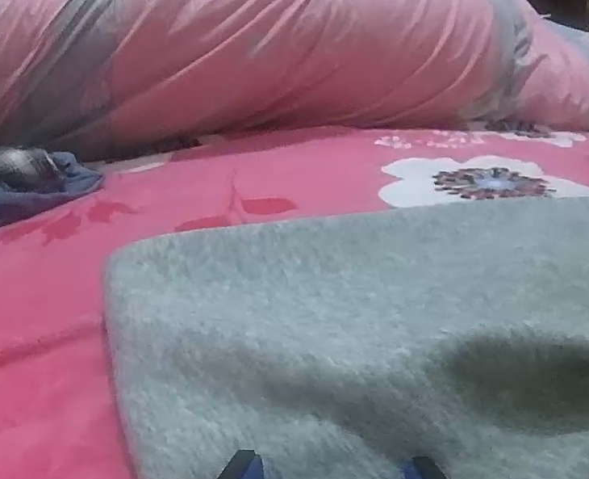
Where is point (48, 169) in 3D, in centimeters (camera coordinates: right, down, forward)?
(-24.4, -7.6, 56.6)

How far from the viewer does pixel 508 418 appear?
6.22 inches

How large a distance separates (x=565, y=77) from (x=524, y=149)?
32.9 cm

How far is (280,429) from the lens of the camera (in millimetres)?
166

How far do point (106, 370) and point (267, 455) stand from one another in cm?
12.0

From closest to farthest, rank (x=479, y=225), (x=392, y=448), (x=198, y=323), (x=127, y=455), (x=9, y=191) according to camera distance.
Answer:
(x=392, y=448)
(x=127, y=455)
(x=198, y=323)
(x=479, y=225)
(x=9, y=191)

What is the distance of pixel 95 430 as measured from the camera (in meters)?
0.204

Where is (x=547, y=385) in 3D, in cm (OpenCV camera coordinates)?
(7.4, 4.1, 16.2)

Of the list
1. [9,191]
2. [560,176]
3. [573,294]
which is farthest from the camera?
[560,176]

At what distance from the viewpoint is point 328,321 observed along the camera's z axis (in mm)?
222

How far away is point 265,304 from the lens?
9.46 inches

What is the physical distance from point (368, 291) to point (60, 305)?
6.89 inches

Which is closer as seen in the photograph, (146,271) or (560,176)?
(146,271)

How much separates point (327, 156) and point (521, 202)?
13.93 inches

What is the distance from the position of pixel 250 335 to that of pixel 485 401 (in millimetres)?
83

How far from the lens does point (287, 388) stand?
17.8cm

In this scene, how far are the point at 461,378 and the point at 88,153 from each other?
65.6 cm

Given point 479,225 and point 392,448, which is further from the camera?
point 479,225

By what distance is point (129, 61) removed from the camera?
670mm

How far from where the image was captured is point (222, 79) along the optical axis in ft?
2.386

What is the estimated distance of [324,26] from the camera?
29.07 inches

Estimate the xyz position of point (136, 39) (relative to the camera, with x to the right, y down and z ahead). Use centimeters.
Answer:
(-18.2, -23.4, 65.9)
